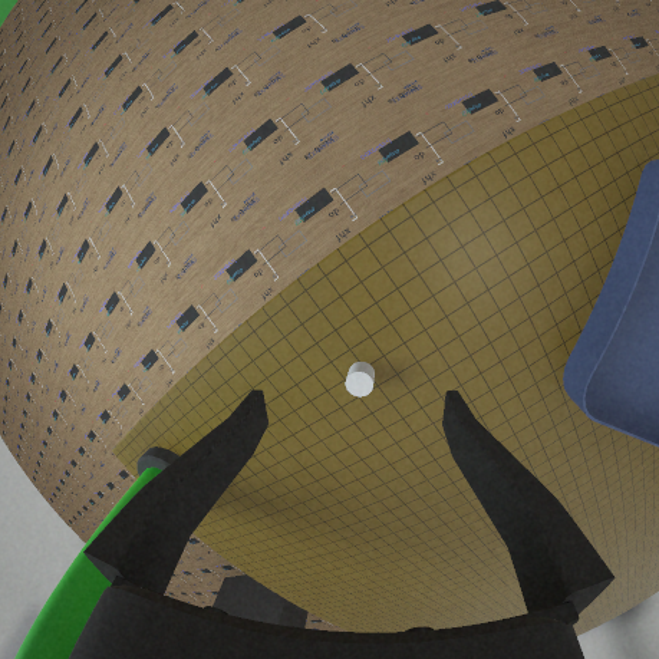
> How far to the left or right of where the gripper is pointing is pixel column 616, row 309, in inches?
Right: 7.2 inches.
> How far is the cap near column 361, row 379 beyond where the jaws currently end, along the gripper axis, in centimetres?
7.4 centimetres.
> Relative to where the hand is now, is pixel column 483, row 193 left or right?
Right.
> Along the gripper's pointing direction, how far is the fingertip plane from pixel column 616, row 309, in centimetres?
5.6 centimetres.
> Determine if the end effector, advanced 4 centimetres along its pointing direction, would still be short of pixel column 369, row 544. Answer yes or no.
Yes.
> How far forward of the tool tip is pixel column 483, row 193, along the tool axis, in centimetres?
8.9 centimetres.
